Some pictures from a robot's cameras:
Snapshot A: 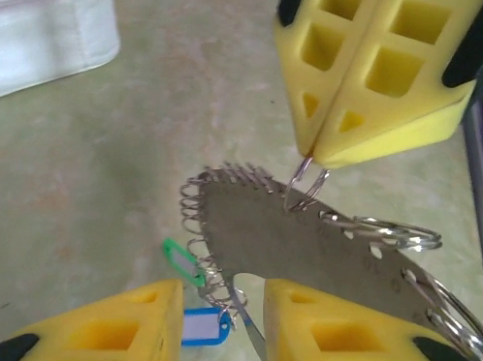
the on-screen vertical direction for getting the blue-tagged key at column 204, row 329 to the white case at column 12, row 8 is up
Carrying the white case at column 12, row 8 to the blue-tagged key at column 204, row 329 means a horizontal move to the right in the frame.
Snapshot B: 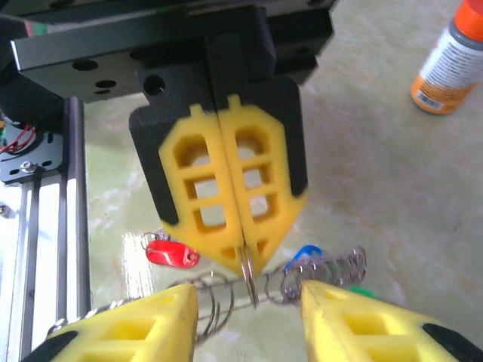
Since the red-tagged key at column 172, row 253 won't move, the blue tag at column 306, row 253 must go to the left in the image to meet it.
